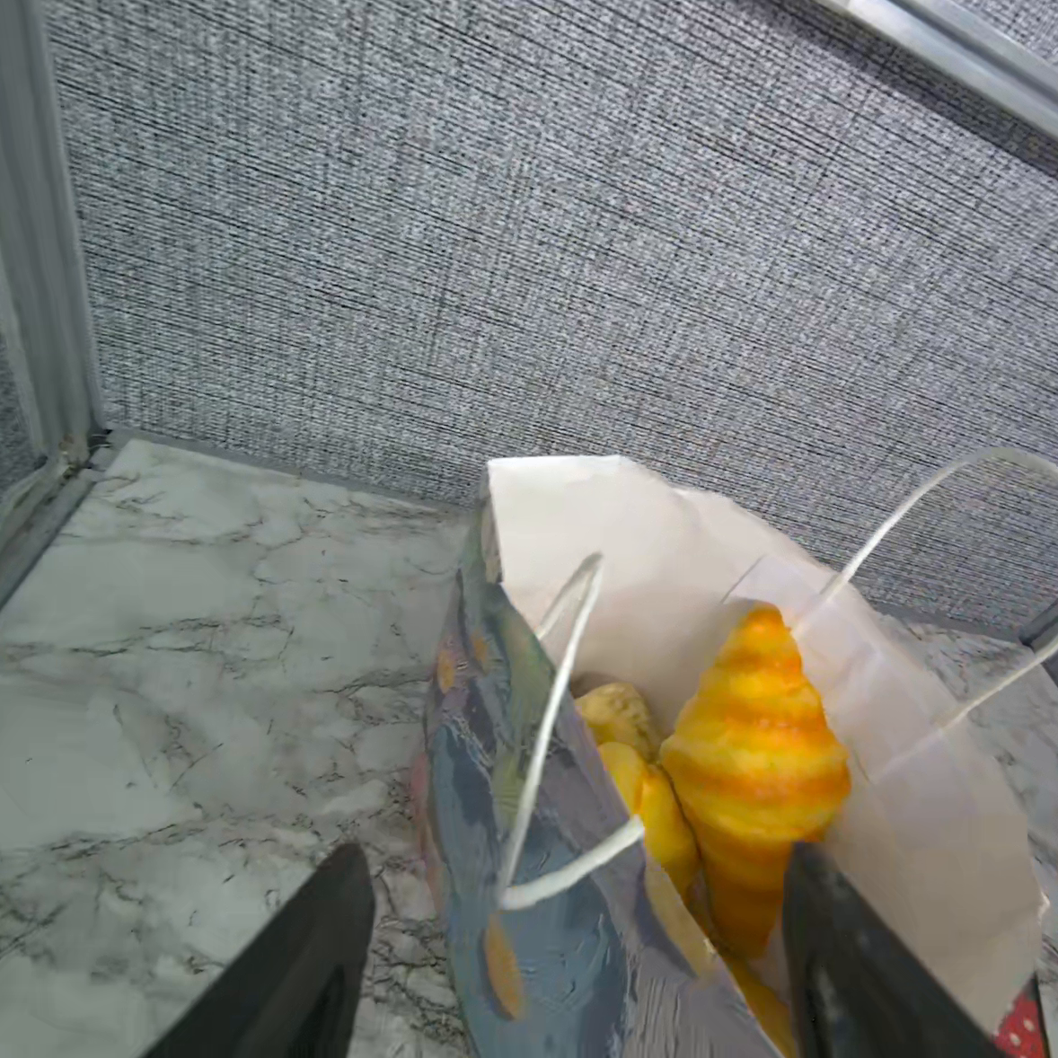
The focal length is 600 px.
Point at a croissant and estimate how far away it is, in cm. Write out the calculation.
Pixel: (753, 756)
Opposite edges: (682, 806), (845, 751)
Apparent size = √((845 - 682)² + (806 - 751)²) = 172 px
Real size ≈ 7.3 cm
Distance from the camera = focal length · real size / apparent size = 600 · 7.3 / 172 = 25.5 cm
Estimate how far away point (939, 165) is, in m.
0.471
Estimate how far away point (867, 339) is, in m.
0.555
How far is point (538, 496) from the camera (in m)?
0.261
